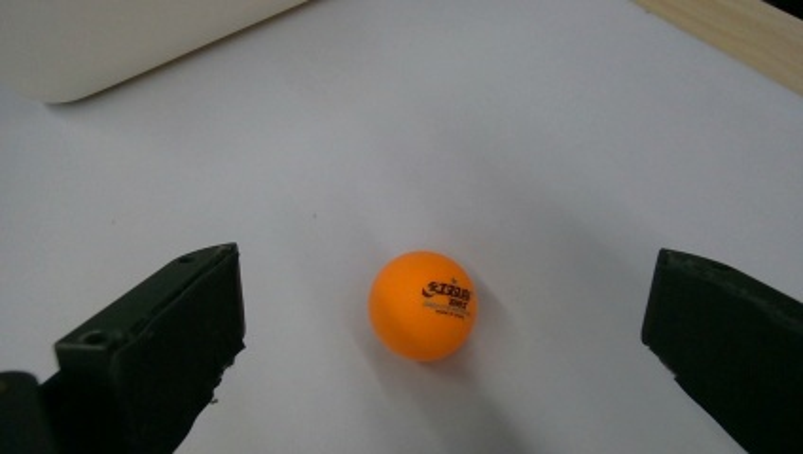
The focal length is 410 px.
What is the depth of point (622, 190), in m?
0.197
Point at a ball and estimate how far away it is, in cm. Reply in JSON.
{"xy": [421, 305], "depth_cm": 13.6}
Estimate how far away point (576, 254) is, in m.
0.182
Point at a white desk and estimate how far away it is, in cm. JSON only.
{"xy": [531, 142], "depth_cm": 21.4}
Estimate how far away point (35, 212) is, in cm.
21.4
